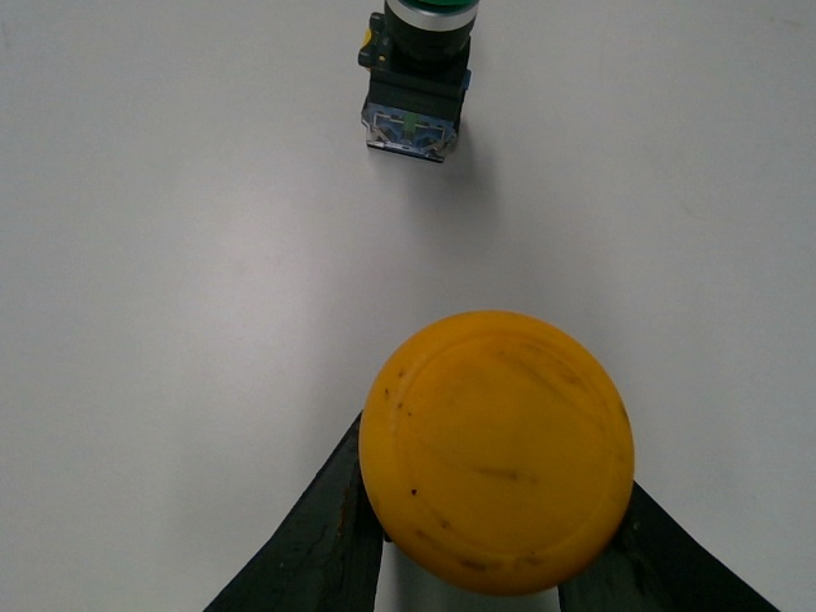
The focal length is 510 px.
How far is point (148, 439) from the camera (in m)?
0.16
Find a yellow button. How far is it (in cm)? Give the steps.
Pixel: (497, 451)
Endpoints: (360, 453), (633, 453)
Size in the image = 633 - 360 = 273 px
Physical size ~ 3.9 cm
Distance = focal length * physical size / size in the image = 510 * 3.9 / 273 = 7.3 cm
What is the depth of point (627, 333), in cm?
18.9
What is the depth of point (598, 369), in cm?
7.6
